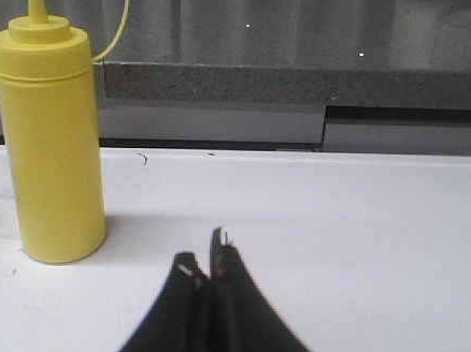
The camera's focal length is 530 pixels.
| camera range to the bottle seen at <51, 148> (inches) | 13.5 |
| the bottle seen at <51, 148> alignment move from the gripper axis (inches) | left by 3.9, down by 2.0 |
